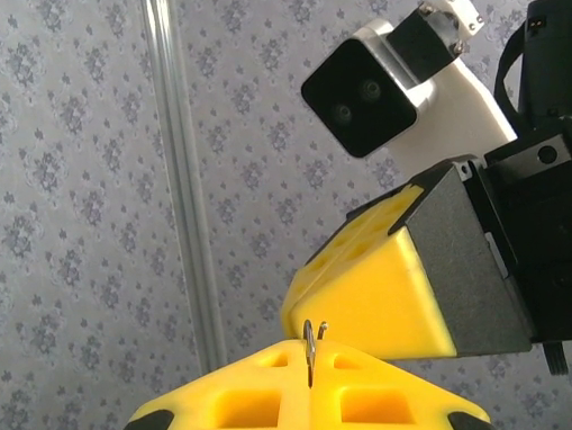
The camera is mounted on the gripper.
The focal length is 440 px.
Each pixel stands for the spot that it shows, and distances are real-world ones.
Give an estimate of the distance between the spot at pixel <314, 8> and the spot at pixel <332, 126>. About 21.1 in.
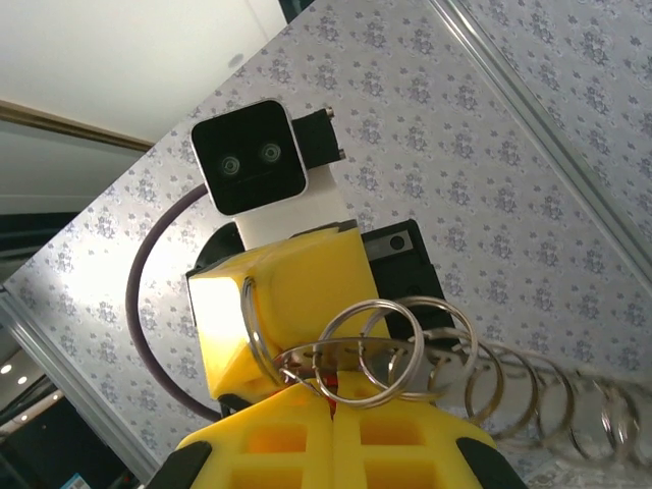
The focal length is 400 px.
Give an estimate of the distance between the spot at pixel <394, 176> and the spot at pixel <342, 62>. About 9.1 in.
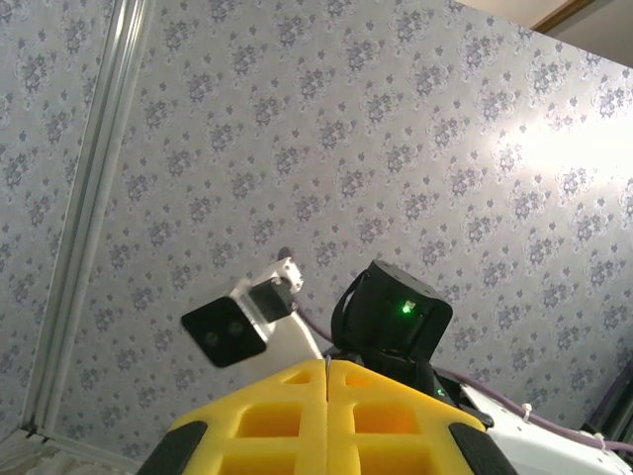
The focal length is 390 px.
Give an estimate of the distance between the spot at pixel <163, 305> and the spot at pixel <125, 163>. About 10.2 in.
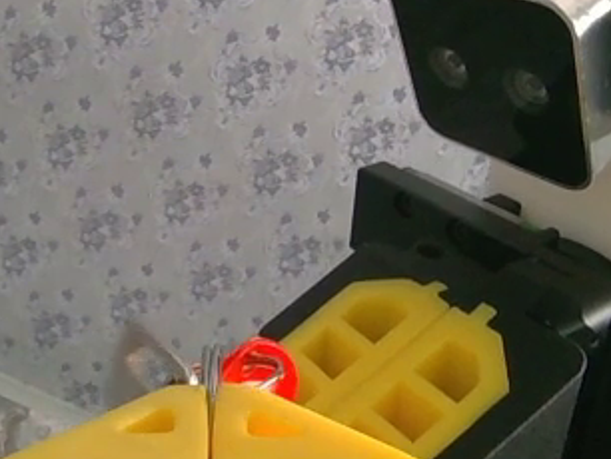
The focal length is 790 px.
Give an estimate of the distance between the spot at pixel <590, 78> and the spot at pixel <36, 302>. About 27.7 in.
